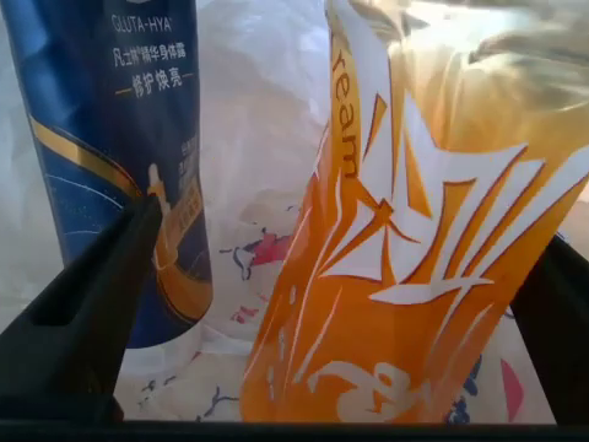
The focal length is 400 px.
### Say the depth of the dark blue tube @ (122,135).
It's about 123 millimeters away.

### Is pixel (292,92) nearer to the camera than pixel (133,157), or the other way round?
Pixel (133,157), it seems.

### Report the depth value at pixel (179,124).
Somewhere near 147 millimeters.

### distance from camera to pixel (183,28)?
Estimated at 144 millimeters.

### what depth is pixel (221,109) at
Maybe 241 millimeters.

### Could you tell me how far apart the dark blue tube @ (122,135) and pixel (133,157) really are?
Around 8 millimeters.

